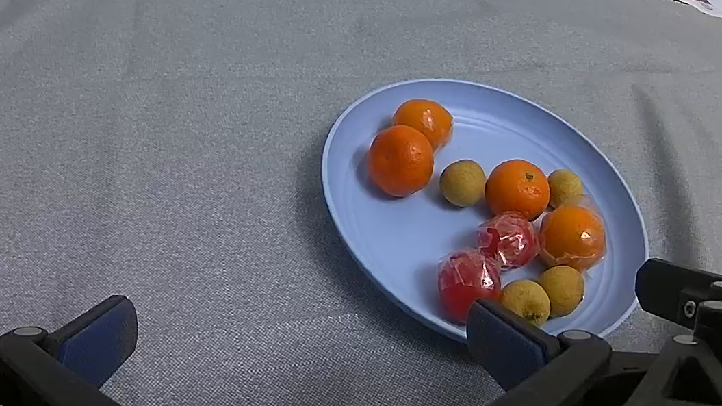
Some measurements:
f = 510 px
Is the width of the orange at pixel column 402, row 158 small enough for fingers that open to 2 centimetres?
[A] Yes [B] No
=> B
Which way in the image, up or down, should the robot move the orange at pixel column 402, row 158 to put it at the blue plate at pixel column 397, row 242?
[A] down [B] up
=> A
